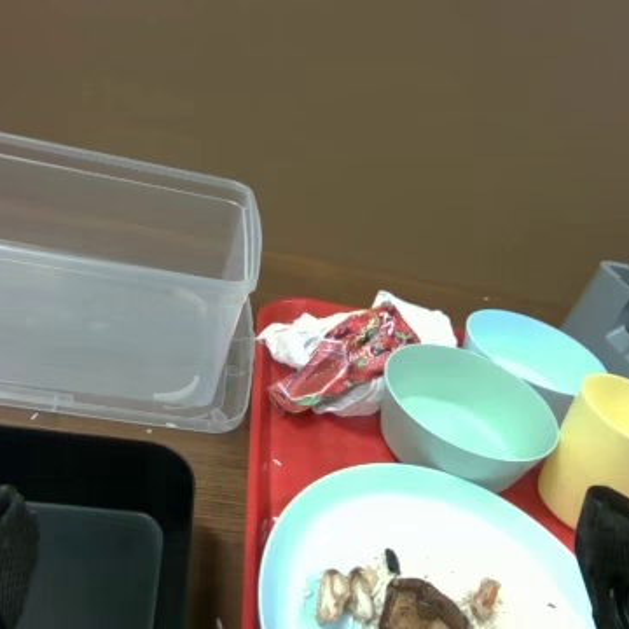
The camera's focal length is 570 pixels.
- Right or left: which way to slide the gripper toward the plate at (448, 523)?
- right
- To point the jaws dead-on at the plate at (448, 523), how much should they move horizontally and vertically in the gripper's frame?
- 8 cm right, 18 cm down
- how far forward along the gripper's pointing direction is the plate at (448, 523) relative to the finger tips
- about 17 cm
